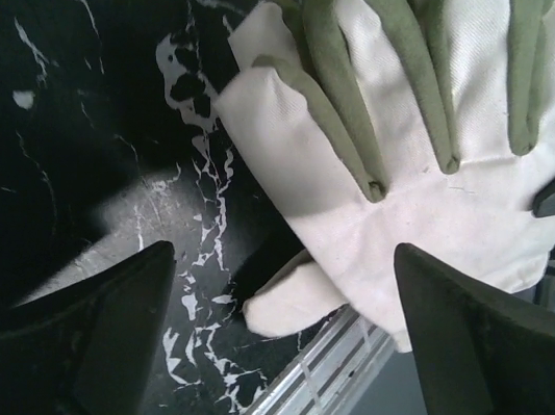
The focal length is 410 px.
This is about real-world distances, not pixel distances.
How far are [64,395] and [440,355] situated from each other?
0.088 meters

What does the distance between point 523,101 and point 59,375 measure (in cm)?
17.3

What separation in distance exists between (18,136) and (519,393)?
5.93 inches

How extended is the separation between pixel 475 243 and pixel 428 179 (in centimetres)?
6.4

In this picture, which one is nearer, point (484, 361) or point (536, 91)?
point (484, 361)

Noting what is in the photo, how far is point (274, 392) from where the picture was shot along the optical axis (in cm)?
25.6

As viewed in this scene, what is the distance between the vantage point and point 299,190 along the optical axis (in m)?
0.155

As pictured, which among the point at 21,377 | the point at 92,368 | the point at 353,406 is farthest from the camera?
the point at 353,406

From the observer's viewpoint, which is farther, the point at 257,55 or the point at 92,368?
the point at 257,55

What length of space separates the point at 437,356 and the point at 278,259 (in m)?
0.135

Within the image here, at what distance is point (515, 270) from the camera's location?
0.250 meters

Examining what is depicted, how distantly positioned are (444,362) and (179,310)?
124 millimetres

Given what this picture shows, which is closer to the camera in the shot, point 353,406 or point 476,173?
point 476,173

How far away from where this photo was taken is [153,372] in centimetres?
18.7

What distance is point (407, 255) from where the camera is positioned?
0.135m

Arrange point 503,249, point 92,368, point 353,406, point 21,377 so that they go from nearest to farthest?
point 21,377, point 92,368, point 503,249, point 353,406

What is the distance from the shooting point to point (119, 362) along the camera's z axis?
104mm

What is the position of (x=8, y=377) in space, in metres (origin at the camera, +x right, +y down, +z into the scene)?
(-0.042, 0.026, 0.064)

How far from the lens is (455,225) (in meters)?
0.196

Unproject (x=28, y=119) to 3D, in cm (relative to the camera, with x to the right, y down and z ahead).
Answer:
(-8.1, -2.9, 13.3)

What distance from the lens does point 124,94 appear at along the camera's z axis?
154 mm

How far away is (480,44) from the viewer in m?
0.140

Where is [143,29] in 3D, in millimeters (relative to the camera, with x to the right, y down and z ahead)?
(-51, -68, 154)
